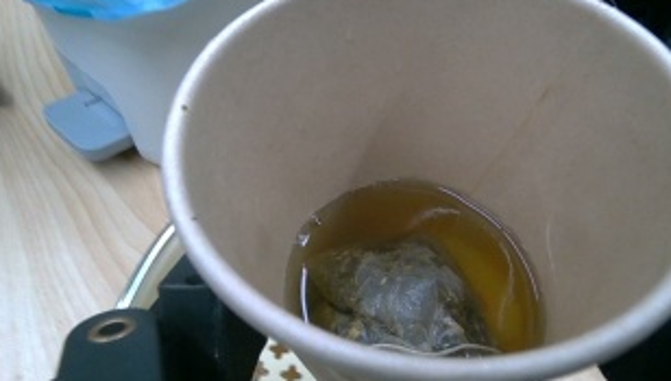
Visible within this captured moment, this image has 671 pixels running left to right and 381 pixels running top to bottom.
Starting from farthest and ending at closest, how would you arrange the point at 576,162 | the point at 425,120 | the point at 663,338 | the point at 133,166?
the point at 133,166 → the point at 425,120 → the point at 576,162 → the point at 663,338

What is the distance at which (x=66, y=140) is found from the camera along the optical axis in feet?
1.149

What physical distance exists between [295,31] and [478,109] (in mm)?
47

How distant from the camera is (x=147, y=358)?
6.2 cm

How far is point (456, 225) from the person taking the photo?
132 millimetres

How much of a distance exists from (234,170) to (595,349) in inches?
2.40

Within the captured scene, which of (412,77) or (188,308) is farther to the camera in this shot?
(412,77)

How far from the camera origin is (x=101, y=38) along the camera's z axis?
279 millimetres

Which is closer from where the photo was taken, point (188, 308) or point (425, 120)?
point (188, 308)

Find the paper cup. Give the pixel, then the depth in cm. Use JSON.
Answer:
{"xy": [449, 151], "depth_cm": 12.6}

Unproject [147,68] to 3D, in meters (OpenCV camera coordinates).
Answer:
(-0.111, -0.073, 0.291)

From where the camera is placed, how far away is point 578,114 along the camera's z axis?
0.279 ft

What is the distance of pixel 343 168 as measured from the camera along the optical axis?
12.8 cm

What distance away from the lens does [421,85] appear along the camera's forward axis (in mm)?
108

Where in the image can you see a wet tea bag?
[395,295]

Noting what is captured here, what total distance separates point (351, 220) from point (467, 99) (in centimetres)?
4.7

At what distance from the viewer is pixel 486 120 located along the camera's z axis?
0.358 feet

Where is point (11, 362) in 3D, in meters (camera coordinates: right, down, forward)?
(-0.179, 0.096, 0.277)

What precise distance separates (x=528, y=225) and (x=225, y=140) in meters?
0.076
